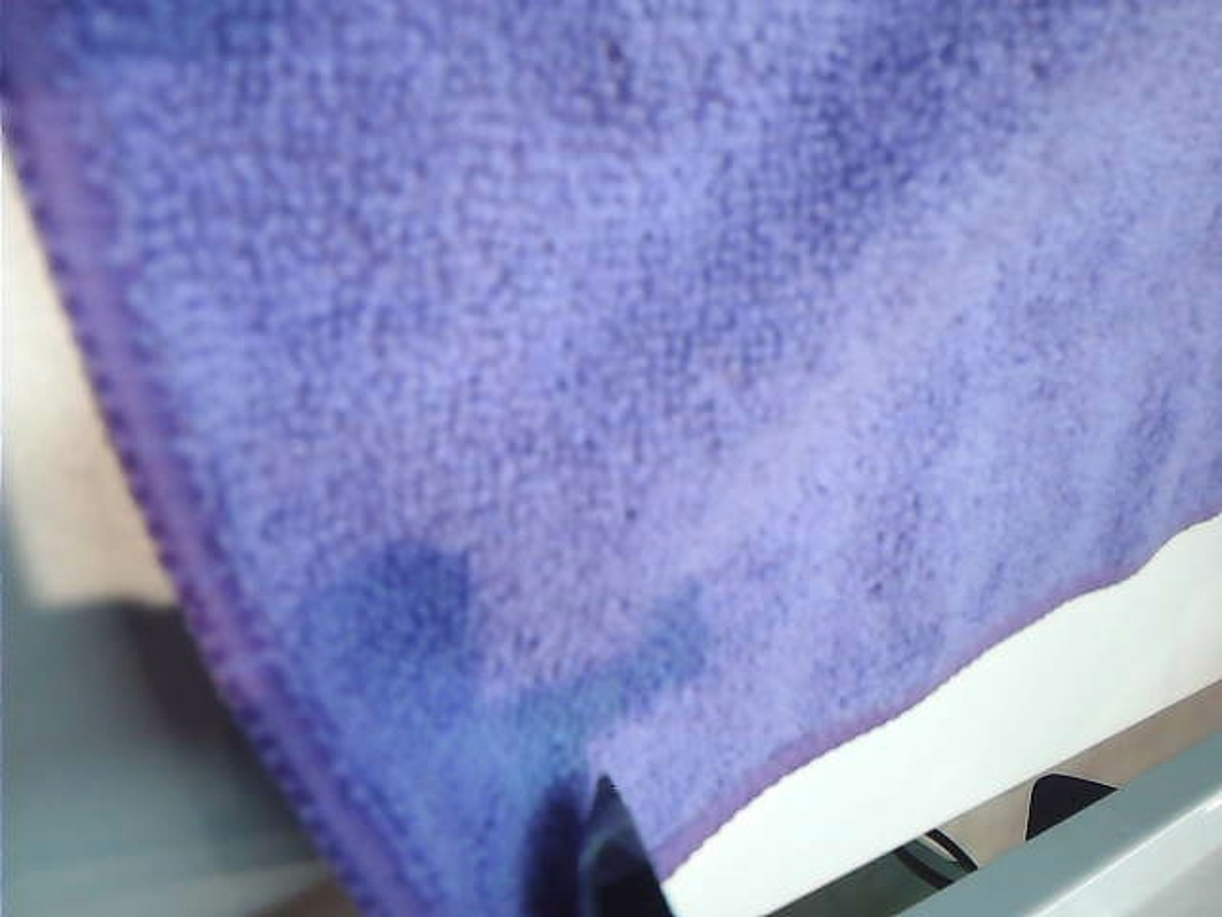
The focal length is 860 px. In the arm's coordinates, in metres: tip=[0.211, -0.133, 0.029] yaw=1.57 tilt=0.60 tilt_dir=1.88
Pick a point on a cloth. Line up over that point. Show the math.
Cloth: at (631, 383)
Spot straight below the gripper: (520, 779)
Gap right in the image ~ 0.012 m
Gap up in the image ~ 0.046 m
Image right, in the arm's axes = (cos(yaw), sin(yaw)) = (cos(1.57), sin(1.57)) = (0.001, 1.000)
Image up, in the arm's axes = (-sin(yaw), cos(yaw)) = (-1.000, 0.001)
Move = gap right * image right + gap up * image up = 0.012 * (0.001, 1.000) + 0.046 * (-1.000, 0.001) = (-0.046, 0.012) m
New position = tip + move = (0.211, -0.133) + (-0.046, 0.012) = (0.165, -0.121) m
Length of the move = sqrt((-0.046)**2 + 0.012**2) = 0.048 m
Lined up before the move (within 0.02 m)? 0.048 >= 0.02, so no
